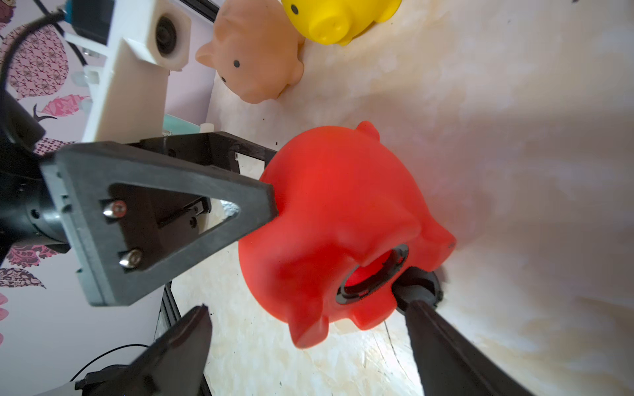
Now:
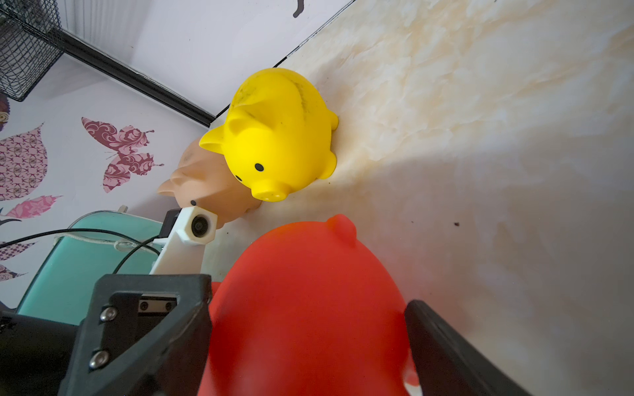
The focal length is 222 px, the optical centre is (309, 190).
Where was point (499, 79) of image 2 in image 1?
out of view
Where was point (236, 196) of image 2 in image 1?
[278, 64]
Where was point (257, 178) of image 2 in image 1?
[316, 7]
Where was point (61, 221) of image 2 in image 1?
hidden
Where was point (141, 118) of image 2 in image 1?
hidden
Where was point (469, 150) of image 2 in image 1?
out of view
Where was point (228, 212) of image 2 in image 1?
[269, 83]
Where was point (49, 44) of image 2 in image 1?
out of view
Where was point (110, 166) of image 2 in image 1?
hidden
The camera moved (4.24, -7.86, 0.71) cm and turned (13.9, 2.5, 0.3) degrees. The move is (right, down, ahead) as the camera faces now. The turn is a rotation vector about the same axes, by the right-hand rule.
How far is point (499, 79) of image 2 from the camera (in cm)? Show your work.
In image 1: out of view, so can't triangulate
Depth by eye ≈ 14.4 cm
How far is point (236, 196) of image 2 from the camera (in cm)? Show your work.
In image 1: (278, 64)
Lens distortion: small, but non-square pixels can throw off triangulation
Depth by eye ≈ 27.8 cm
